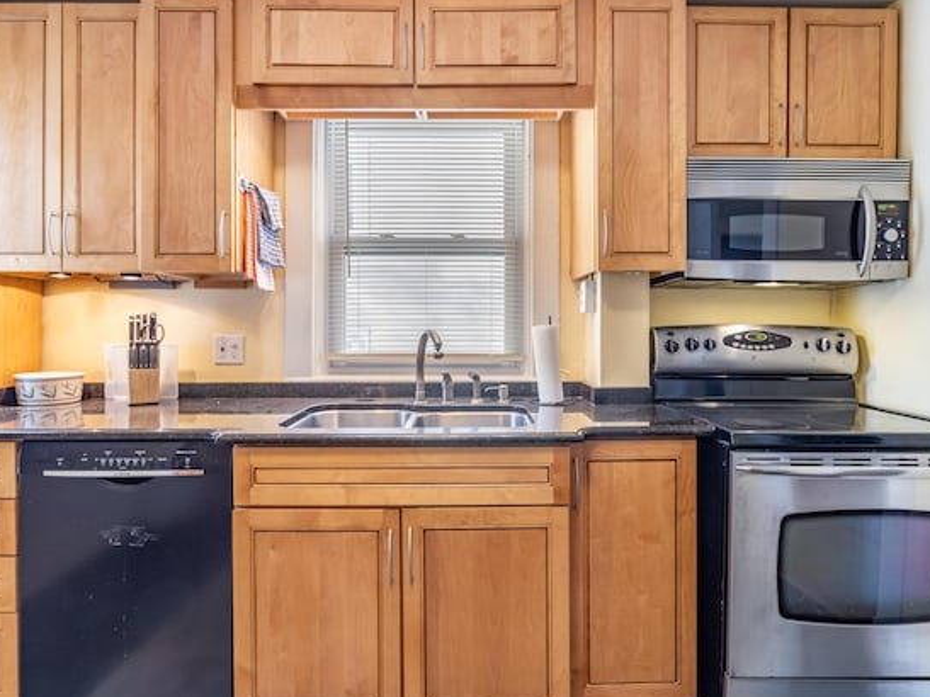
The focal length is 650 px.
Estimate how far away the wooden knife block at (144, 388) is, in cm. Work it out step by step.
Edge pixels: (144, 368), (144, 404)
True size ≈ 12.6 cm
Size in pixels = 404 - 368 = 36 px
Distance = focal length · true size / size in pixels = 650 · 12.6 / 36 = 227.5 cm
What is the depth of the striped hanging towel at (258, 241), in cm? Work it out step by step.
Edge pixels: (259, 184), (265, 291)
True size ≈ 37.1 cm
Size in pixels = √((265 - 259)² + (291 - 184)²) = 107 px
Distance = focal length · true size / size in pixels = 650 · 37.1 / 107 = 225.4 cm
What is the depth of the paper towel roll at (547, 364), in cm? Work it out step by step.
Edge pixels: (544, 324), (550, 405)
True size ≈ 28.1 cm
Size in pixels = √((550 - 544)² + (405 - 324)²) = 81 px
Distance = focal length · true size / size in pixels = 650 · 28.1 / 81 = 225.5 cm
